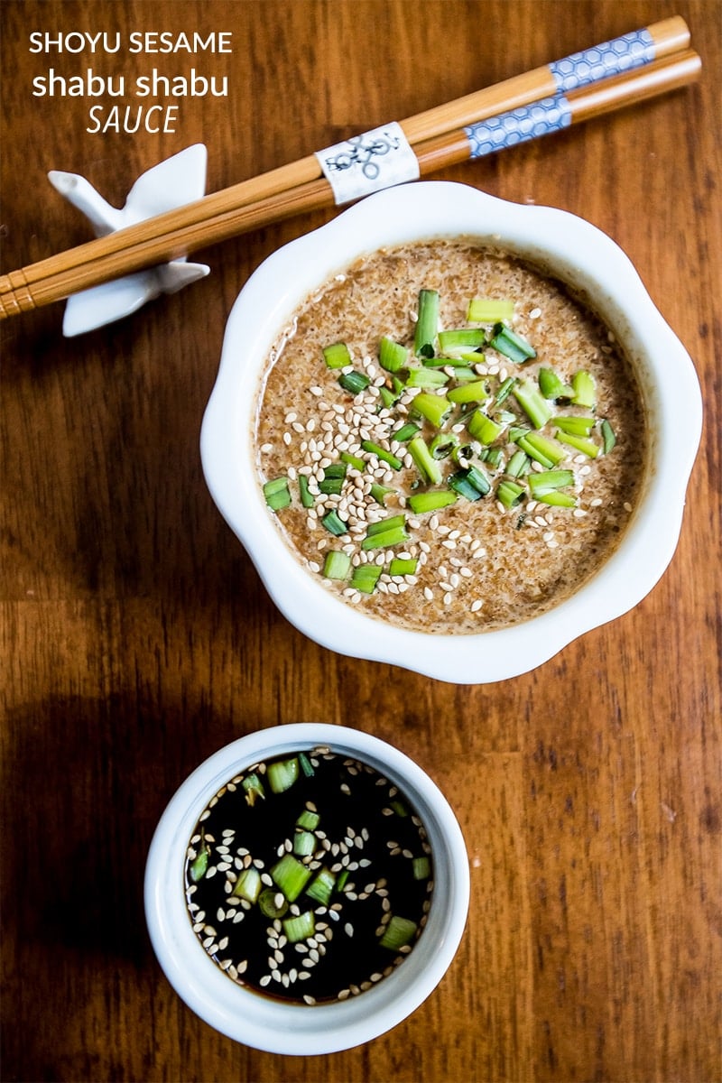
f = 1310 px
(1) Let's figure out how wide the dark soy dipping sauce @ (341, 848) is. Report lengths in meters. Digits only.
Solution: 0.06
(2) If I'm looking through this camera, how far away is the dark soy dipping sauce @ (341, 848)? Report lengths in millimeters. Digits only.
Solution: 302
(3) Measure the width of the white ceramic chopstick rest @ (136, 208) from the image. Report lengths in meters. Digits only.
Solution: 0.04
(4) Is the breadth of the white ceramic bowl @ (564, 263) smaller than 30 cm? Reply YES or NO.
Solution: YES
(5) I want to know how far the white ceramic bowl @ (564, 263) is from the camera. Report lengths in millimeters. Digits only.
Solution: 281
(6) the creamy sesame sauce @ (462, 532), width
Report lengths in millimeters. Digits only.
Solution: 87
